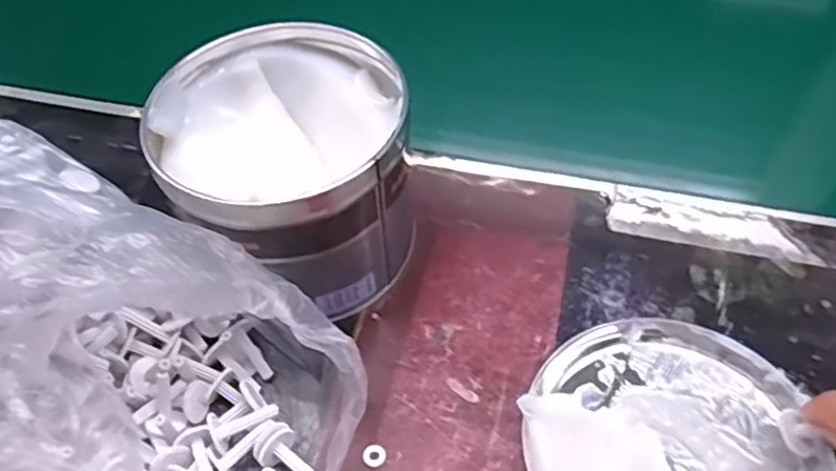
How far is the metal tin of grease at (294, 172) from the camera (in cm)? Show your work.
Endpoints: (329, 24), (329, 320)
Real size ~ 15.9 cm
Size in pixels = 320 - 24 = 296 px
Focal length ~ 690 px
Depth = focal length * real size / size in pixels = 690 * 15.9 / 296 = 37.1 cm
